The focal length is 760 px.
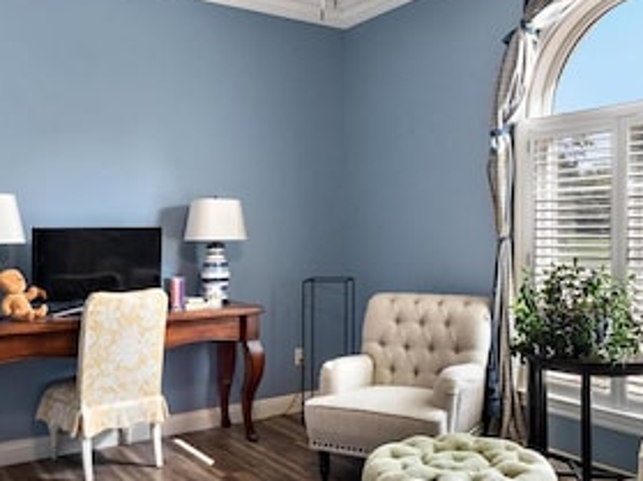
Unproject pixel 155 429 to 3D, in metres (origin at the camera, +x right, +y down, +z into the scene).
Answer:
(-0.86, 1.00, 4.11)

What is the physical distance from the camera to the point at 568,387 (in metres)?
3.84

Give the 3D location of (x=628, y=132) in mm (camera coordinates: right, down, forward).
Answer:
(1457, -514, 3462)

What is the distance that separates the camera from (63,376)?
452cm

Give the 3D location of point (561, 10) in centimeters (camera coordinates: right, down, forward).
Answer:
(120, -115, 366)

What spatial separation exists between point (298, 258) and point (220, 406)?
1123 mm

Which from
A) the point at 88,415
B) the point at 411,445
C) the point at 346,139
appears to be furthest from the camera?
the point at 346,139

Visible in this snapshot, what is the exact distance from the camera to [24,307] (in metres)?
3.97

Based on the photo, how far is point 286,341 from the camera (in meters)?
5.30

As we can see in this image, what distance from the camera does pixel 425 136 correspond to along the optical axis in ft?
15.4

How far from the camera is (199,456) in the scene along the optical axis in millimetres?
4294

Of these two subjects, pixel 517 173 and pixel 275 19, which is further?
pixel 275 19

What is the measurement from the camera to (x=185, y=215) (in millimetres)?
4895

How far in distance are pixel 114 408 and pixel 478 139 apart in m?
2.42

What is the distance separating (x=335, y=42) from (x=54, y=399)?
304 cm

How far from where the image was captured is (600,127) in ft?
11.8

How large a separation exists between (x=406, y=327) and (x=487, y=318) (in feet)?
1.59

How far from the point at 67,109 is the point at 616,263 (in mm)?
3144

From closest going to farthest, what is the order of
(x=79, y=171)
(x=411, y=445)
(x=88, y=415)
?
(x=411, y=445) < (x=88, y=415) < (x=79, y=171)

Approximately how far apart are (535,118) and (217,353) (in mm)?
2487

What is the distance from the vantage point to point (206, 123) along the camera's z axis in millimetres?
4970

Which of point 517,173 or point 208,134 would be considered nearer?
point 517,173

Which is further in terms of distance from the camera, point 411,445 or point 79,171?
point 79,171
